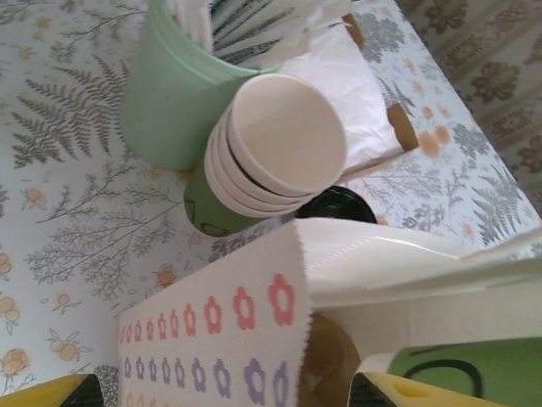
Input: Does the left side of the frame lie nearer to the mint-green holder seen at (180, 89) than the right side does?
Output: yes
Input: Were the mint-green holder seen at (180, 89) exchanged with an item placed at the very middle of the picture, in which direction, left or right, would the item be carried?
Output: left
